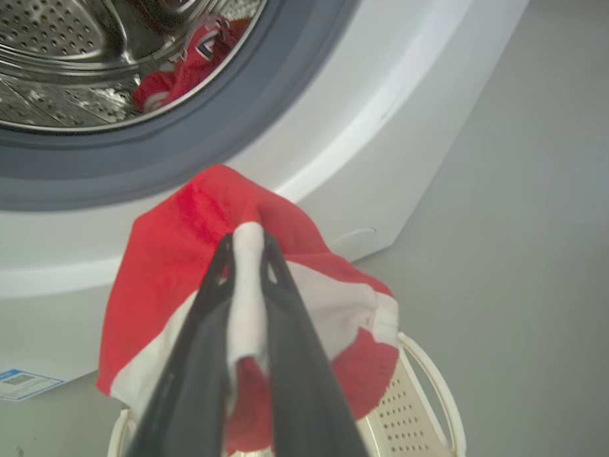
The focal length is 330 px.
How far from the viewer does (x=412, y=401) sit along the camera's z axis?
34.9cm

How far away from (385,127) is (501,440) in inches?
17.17

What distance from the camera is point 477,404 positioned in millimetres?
475

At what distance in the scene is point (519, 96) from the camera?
852 millimetres

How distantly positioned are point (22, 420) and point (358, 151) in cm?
59.2

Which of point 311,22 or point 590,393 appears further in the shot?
point 590,393

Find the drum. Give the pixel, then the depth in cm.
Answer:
[33,53], 43.6 cm

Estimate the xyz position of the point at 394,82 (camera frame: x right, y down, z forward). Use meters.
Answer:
(0.071, -0.117, 0.270)

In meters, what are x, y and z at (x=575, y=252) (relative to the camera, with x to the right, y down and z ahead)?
(0.462, 0.042, 0.615)

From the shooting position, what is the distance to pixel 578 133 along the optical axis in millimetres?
782

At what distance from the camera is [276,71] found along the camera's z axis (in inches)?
9.00

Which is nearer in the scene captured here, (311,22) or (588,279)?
(311,22)

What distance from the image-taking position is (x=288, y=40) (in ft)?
0.730

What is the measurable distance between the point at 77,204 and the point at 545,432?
612mm

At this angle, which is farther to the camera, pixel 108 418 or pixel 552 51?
pixel 552 51

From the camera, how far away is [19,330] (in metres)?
0.288

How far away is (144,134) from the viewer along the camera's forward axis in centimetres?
27.1

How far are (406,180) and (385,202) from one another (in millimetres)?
37
